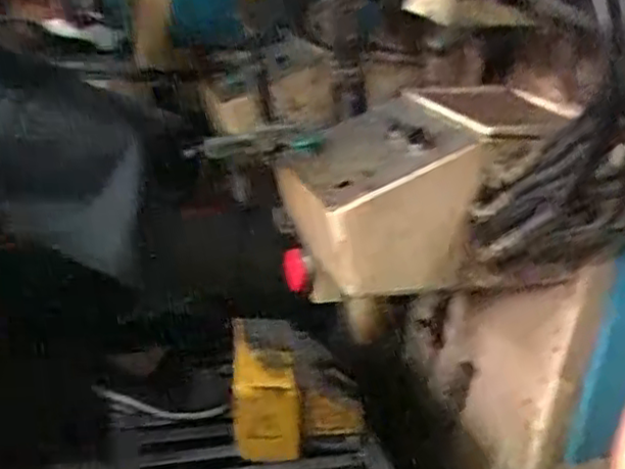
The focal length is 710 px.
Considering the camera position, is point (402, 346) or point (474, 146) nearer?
point (474, 146)

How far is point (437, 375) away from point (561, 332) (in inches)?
13.18

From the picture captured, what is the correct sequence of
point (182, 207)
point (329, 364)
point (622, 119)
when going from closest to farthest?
point (622, 119) → point (182, 207) → point (329, 364)

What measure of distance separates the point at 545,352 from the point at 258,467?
49.7cm

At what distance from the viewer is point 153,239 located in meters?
1.184

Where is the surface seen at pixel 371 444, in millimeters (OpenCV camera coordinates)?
(103, 367, 1239)

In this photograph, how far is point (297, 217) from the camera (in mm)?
1008

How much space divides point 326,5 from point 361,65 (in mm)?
247

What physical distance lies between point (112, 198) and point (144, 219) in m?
0.093

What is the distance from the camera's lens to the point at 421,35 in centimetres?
140.6

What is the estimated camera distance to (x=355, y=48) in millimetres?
1279

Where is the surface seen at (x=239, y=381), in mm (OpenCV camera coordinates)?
(-115, 233, 1122)

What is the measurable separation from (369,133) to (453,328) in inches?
22.00

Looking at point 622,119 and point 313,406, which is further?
point 313,406

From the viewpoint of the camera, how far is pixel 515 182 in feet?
2.696

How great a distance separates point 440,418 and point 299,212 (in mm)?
538

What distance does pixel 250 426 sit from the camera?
3.698ft

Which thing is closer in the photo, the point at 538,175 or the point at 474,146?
the point at 538,175

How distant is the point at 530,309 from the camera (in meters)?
1.341

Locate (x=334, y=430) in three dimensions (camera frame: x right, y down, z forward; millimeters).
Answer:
(37, 332, 1202)

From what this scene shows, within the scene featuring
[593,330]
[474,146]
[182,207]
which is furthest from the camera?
[182,207]

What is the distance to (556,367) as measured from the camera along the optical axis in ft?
3.534

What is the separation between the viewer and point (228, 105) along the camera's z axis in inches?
49.18
